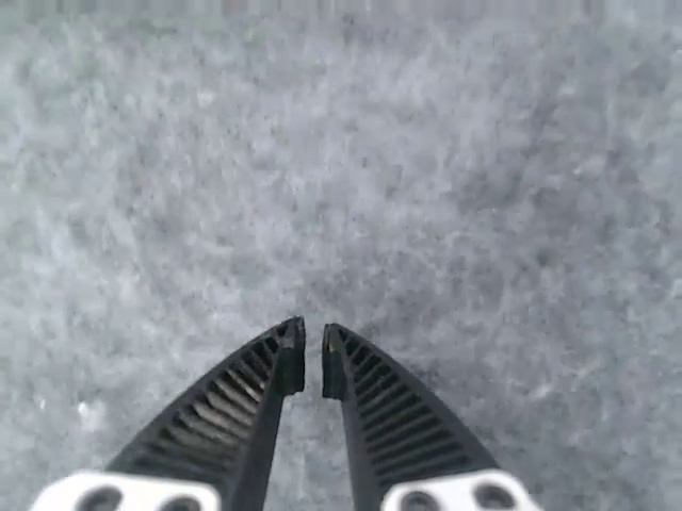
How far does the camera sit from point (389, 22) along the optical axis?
0.478ft

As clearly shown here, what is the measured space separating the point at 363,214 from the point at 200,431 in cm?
7.7

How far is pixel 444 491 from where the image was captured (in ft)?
0.241

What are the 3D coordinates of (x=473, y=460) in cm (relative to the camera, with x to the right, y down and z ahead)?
(2.4, 3.6, 8.4)

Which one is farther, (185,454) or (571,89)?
(571,89)

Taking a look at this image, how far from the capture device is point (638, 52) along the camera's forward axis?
0.462 feet

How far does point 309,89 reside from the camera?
0.147m

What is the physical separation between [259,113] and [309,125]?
0.016 m

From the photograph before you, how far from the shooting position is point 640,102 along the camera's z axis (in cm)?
14.0

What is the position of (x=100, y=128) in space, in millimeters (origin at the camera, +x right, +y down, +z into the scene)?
(-74, -39, 152)

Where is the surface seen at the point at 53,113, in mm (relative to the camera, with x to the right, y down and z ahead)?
(-90, -45, 154)

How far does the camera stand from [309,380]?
0.139m

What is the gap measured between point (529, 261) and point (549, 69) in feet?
0.187

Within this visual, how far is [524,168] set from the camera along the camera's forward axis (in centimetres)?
14.1

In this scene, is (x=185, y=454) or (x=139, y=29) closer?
(x=185, y=454)

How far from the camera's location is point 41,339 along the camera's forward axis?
147mm

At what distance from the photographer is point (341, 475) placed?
0.137m

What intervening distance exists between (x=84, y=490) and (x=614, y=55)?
166 mm

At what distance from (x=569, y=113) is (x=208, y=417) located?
0.127 metres

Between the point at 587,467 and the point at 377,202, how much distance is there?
0.094m

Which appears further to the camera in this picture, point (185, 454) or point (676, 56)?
point (676, 56)
